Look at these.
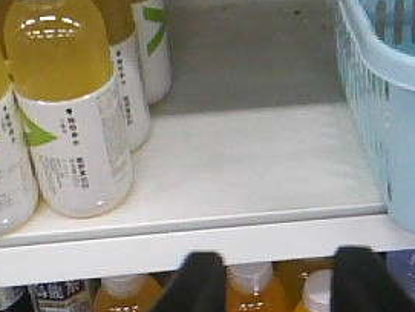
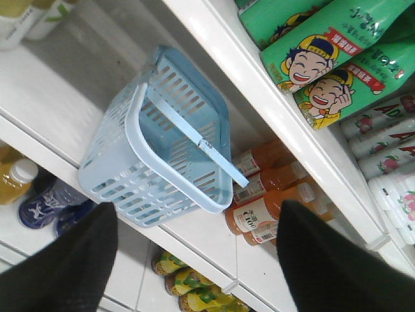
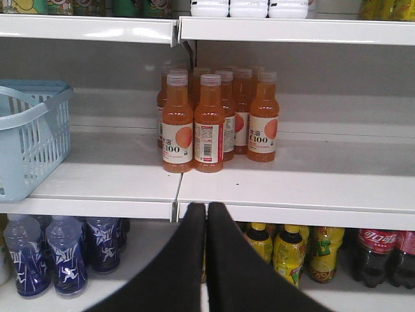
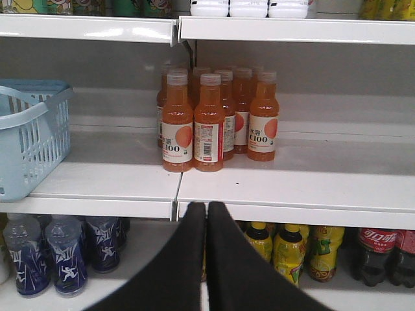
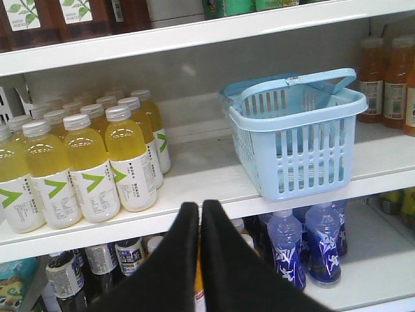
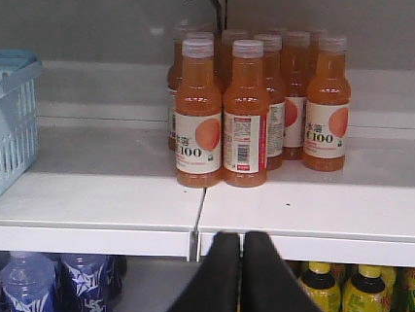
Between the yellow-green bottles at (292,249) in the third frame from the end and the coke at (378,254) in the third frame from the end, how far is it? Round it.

approximately 0.23 metres

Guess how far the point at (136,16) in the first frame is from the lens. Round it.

approximately 0.60 metres

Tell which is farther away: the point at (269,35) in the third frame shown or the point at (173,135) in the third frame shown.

the point at (173,135) in the third frame shown

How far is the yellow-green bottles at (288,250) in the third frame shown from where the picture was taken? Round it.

approximately 0.66 metres

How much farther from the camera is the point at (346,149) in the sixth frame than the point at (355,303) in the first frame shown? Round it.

0.68 metres

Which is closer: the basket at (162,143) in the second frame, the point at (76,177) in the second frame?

the point at (76,177) in the second frame

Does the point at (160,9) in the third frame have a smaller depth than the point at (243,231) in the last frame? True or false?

false

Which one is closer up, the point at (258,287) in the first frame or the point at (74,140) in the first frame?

the point at (74,140) in the first frame

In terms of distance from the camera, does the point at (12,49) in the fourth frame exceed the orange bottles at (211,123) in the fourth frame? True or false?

true

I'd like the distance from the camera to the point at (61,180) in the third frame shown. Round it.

approximately 0.62 metres

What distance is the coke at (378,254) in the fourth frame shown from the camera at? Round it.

approximately 0.74 metres

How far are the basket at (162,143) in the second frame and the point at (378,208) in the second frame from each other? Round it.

approximately 0.42 metres

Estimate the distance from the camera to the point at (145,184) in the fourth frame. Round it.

approximately 0.61 metres

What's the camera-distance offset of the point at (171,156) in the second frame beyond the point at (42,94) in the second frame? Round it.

approximately 0.12 metres

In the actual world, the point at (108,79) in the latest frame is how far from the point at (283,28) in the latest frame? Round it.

approximately 0.32 metres

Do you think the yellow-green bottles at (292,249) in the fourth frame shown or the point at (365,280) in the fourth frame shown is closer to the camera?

the yellow-green bottles at (292,249) in the fourth frame shown

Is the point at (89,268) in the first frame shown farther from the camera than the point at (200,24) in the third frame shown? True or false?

true

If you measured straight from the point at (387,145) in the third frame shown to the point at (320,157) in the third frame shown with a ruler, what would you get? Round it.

approximately 0.22 metres

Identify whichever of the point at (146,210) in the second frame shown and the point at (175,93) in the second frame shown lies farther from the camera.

the point at (175,93) in the second frame shown

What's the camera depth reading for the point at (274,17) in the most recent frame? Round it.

approximately 0.80 metres

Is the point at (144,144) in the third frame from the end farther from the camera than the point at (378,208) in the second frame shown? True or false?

true

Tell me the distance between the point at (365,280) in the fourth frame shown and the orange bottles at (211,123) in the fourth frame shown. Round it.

approximately 0.54 metres

